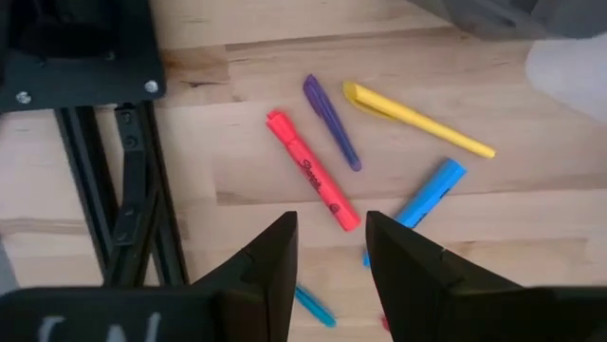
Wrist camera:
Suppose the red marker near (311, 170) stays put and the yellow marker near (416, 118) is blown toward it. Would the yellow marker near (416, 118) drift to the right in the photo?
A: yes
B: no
B
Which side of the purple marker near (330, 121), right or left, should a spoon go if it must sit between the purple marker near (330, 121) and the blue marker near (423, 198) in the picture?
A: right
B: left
A
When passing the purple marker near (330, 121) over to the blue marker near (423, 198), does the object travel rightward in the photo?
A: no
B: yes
B
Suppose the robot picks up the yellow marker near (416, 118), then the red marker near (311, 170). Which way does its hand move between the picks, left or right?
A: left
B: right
A
